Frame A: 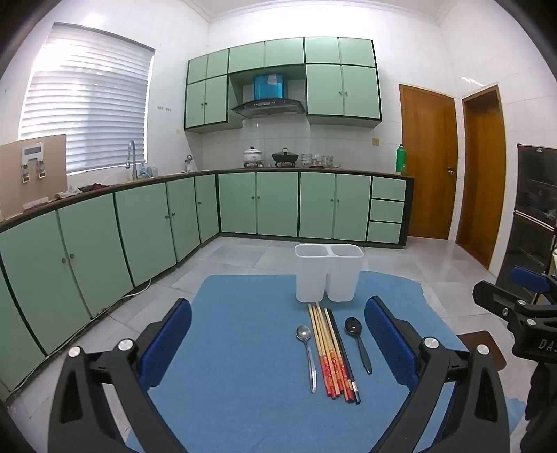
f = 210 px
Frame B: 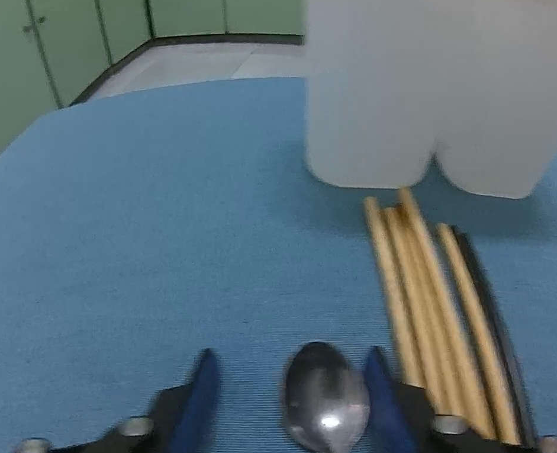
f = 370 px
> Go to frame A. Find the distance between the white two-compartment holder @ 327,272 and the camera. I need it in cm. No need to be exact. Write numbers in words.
Forty-six centimetres
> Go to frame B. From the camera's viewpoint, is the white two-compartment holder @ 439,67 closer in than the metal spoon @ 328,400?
No
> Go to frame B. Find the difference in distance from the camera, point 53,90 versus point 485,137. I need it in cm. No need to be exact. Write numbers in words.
One hundred four centimetres
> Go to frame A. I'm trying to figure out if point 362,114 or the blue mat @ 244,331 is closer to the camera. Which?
The blue mat @ 244,331
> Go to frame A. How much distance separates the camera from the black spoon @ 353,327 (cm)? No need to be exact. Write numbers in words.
Thirty-seven centimetres
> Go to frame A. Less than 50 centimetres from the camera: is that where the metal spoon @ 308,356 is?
Yes
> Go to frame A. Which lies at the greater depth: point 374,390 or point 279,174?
Point 279,174
